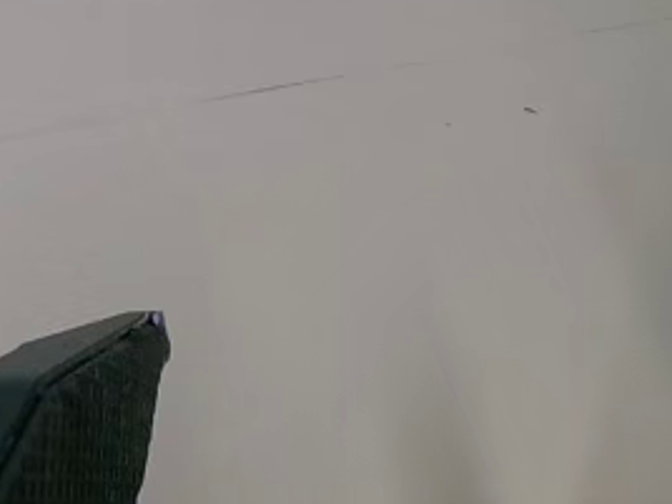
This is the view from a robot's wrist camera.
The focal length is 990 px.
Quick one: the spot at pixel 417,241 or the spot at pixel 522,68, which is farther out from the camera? the spot at pixel 522,68
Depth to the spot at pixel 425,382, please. around 227mm
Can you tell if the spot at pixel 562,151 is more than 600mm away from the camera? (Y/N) N
